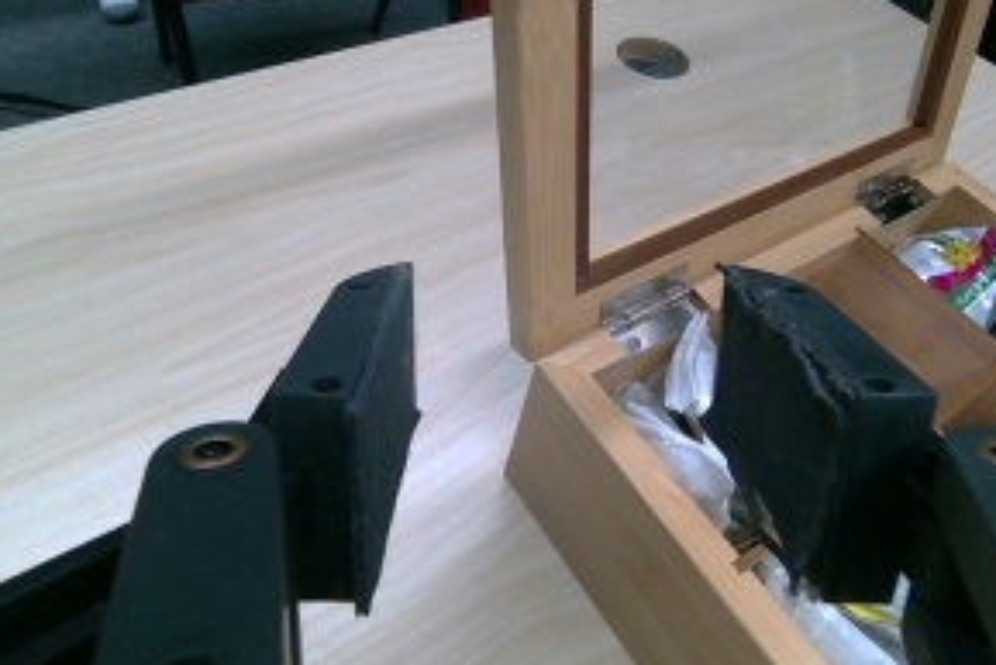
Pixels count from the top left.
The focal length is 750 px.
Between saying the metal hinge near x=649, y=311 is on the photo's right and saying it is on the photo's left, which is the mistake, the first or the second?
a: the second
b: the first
a
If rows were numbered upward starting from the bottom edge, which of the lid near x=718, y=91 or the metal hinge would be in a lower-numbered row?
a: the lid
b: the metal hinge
b
